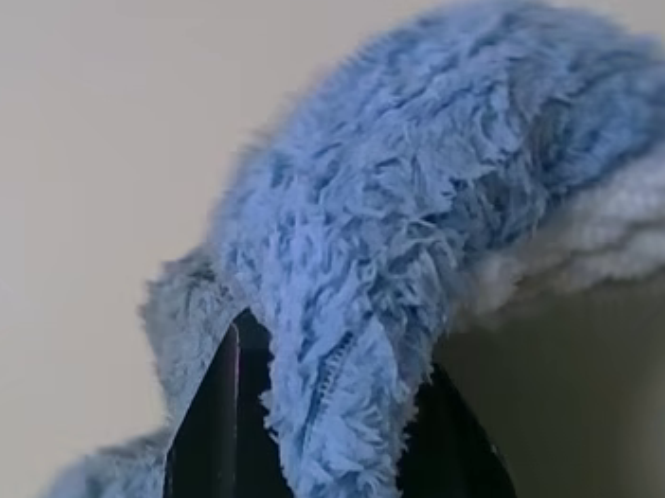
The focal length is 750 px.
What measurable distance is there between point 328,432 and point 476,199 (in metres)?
0.031

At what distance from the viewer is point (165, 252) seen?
0.236 meters

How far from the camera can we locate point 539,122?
0.091 metres

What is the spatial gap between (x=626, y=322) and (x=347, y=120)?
9.5cm

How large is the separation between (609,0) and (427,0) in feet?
0.188

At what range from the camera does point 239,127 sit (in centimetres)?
25.2

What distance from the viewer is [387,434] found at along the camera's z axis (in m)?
0.076

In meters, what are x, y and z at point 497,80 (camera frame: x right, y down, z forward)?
(0.019, -0.019, 0.089)

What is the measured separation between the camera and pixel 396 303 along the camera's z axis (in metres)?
0.080

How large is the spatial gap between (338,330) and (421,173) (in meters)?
0.021

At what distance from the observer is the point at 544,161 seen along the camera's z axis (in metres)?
0.093

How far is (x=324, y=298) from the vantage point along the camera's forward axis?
8.1 cm

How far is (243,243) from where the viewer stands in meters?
0.098

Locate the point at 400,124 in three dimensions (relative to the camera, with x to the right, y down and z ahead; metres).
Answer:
(0.008, -0.015, 0.089)

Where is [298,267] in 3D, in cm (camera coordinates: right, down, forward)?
(-0.4, 0.2, 8.5)

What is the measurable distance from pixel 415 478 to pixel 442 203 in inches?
1.18

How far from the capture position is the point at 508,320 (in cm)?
17.5
